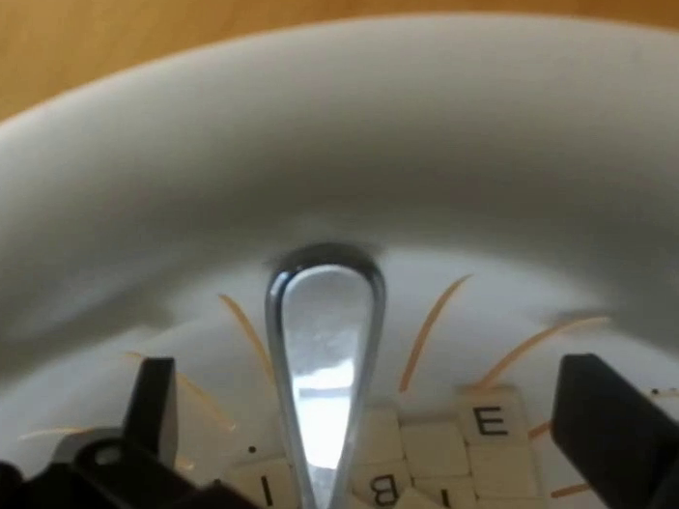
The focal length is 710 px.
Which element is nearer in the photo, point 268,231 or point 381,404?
point 268,231

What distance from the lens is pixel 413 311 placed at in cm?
19.8

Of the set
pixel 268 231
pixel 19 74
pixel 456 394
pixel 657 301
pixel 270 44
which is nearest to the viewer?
pixel 270 44

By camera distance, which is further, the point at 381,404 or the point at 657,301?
the point at 381,404

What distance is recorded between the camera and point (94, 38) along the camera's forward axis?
0.253 m

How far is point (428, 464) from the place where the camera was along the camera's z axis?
0.763 feet

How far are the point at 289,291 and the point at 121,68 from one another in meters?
0.153

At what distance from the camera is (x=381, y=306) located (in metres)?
0.145

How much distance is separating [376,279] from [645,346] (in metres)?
0.068

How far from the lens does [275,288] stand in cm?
13.9

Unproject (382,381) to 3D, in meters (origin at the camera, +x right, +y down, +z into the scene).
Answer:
(0.013, 0.041, 0.229)

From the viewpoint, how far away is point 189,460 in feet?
0.733

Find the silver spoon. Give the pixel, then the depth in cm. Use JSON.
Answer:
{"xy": [327, 354], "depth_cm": 14.8}

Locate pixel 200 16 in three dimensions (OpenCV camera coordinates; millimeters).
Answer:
(-50, -86, 256)

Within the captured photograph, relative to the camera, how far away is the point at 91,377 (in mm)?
142

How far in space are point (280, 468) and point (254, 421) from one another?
20mm

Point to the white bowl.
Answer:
[196,119]

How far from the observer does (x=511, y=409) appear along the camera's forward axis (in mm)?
221

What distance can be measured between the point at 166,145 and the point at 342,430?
0.270 feet
